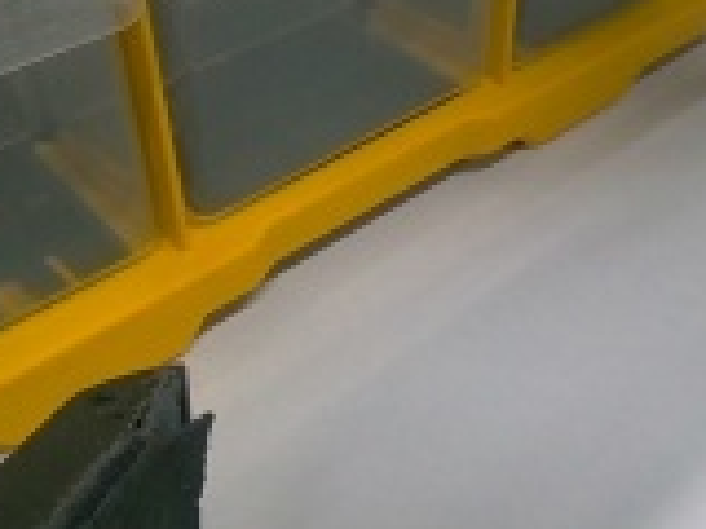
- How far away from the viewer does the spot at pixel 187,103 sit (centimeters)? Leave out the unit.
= 23.2
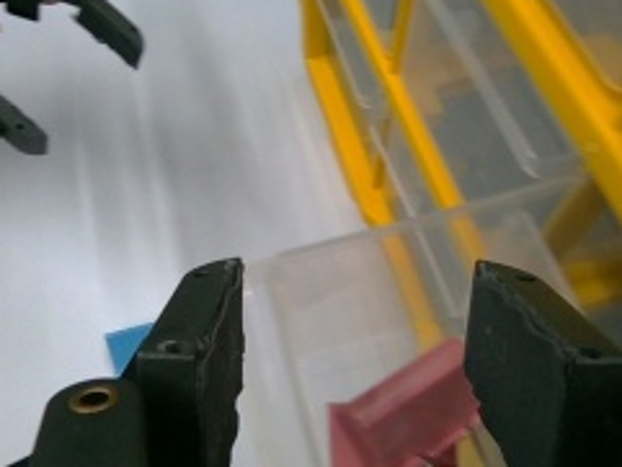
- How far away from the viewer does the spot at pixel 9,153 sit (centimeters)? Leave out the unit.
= 40.2
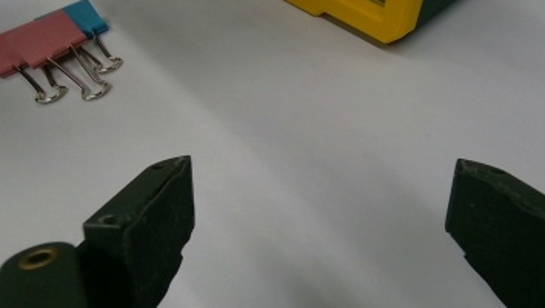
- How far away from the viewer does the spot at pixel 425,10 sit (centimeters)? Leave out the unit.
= 21.8
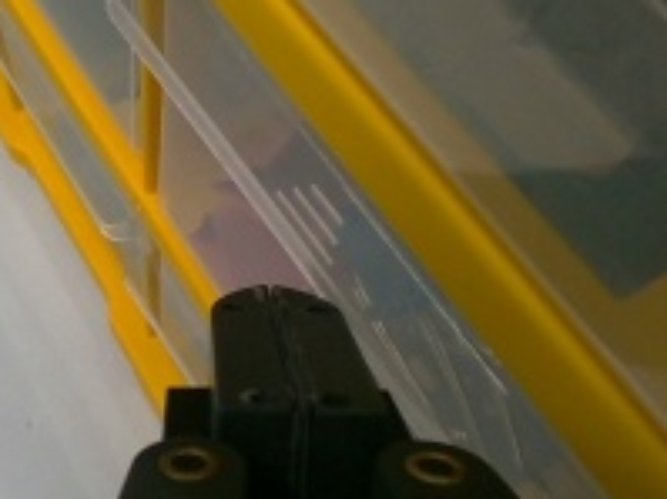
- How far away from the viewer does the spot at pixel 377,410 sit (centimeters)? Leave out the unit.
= 8.1
